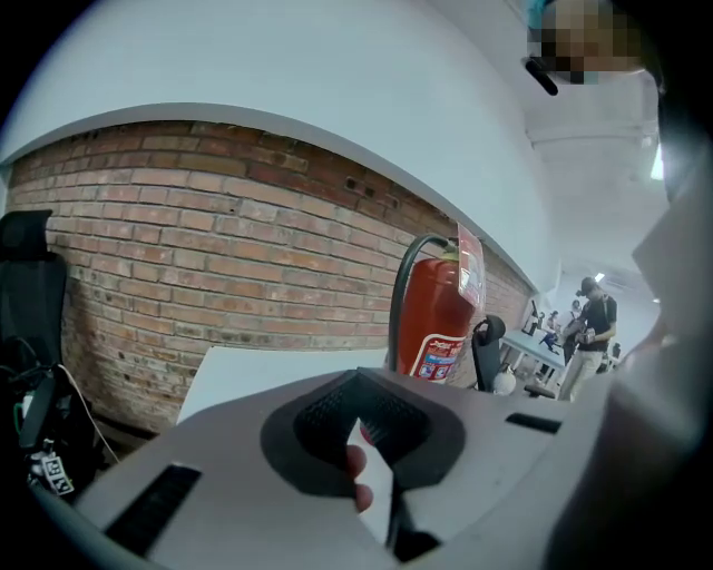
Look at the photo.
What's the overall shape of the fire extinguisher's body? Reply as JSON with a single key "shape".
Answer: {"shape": "cylindrical"}
Need depth of the point at (204,341) from the camera. Give it in centimeters.
Answer: Around 43.7 cm.
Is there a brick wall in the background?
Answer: Yes, there is.
Which sits in front relative to the camera, the point at (285,282) or the extinguisher near (438,324)?
Answer: The extinguisher near (438,324).
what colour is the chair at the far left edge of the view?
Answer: The chair at the far left is black.
